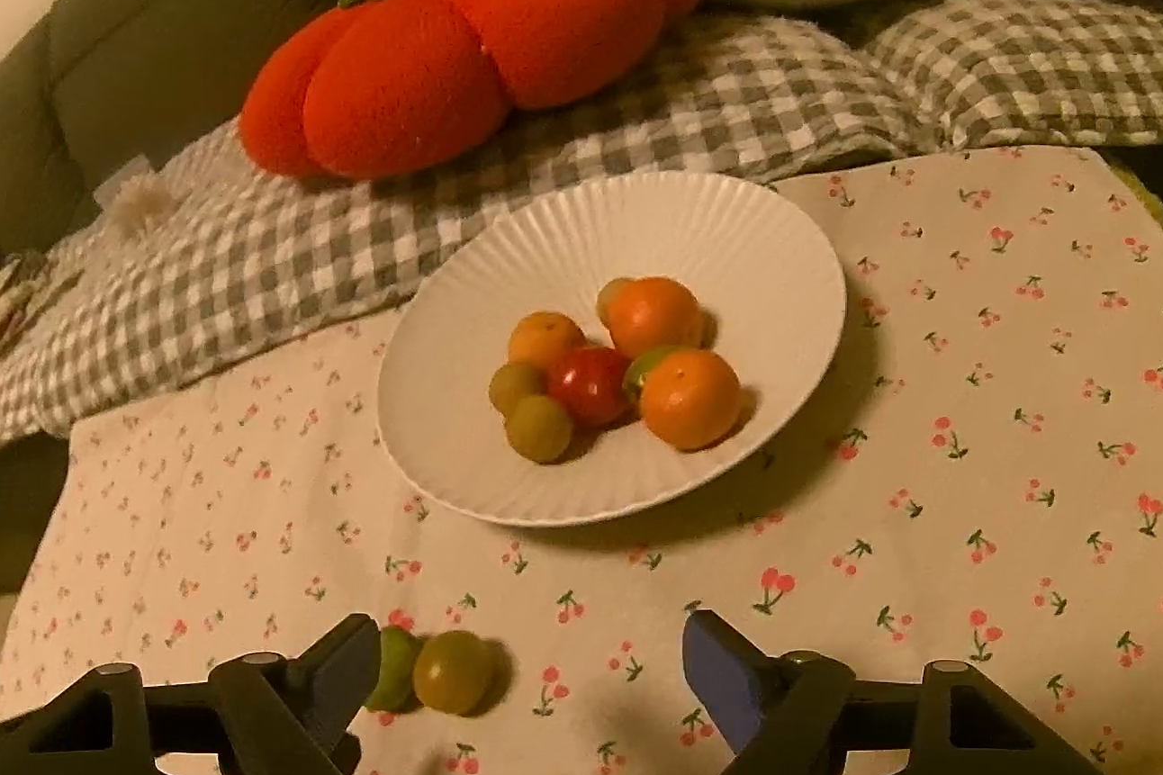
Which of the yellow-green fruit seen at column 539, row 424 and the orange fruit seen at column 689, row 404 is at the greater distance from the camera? the yellow-green fruit
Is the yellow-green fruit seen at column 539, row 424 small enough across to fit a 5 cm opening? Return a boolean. true
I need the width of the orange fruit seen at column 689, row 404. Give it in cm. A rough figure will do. 4 cm
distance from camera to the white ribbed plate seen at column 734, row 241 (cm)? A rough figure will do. 29 cm
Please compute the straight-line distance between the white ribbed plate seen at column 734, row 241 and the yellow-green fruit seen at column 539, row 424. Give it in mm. 133 mm
